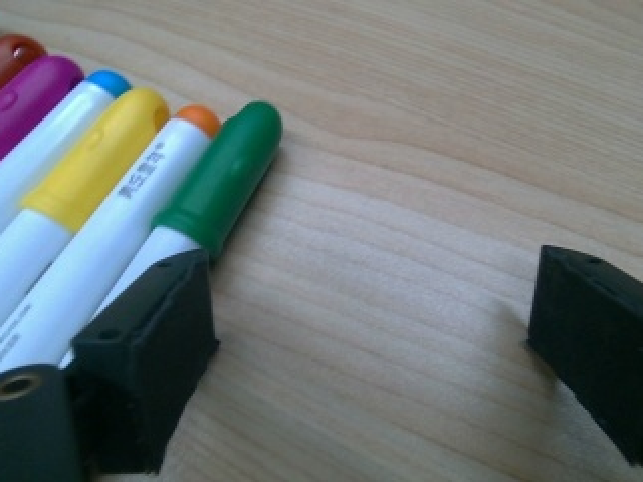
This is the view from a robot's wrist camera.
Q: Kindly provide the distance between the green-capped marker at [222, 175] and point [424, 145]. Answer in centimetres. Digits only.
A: 6.2
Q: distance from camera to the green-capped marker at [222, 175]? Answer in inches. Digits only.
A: 4.3
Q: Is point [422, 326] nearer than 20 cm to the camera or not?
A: yes
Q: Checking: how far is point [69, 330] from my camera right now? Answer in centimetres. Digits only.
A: 9.4
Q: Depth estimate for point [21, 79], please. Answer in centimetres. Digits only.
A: 12.1
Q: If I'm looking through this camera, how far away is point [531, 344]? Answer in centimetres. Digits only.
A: 10.1
